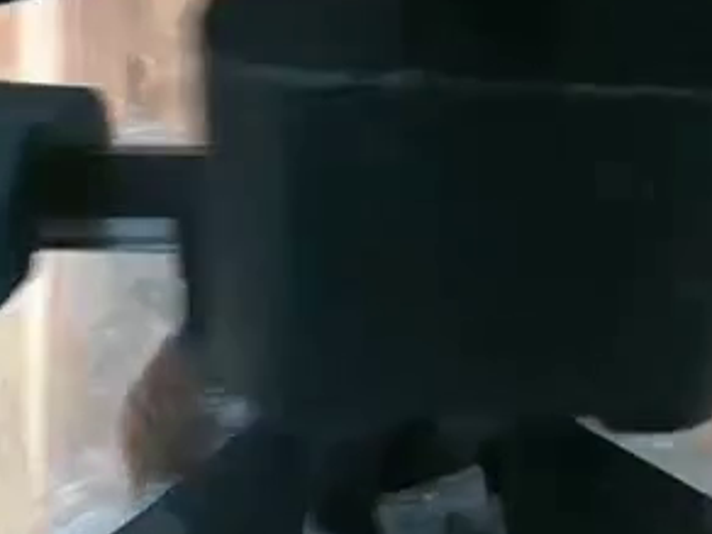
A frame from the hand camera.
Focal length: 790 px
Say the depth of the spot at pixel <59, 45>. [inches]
approx. 13.8 inches

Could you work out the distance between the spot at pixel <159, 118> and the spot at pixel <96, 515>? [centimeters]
approx. 17.0 centimeters

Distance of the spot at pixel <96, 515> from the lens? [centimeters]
approx. 22.6 centimeters

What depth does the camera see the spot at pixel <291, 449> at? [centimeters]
approx. 8.6 centimeters

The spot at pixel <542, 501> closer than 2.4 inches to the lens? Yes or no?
no

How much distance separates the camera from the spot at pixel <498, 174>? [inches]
approx. 2.4 inches

